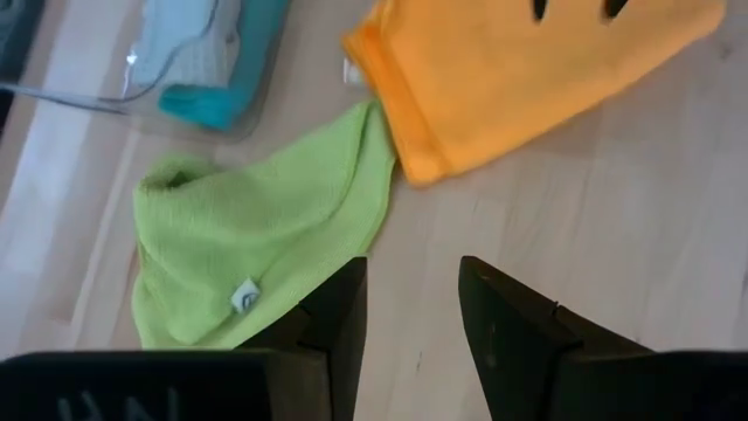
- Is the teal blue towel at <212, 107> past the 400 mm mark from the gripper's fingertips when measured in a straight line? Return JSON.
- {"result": false}
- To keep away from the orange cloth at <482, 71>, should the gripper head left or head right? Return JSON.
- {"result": "left"}
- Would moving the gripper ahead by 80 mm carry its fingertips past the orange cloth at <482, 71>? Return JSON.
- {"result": false}
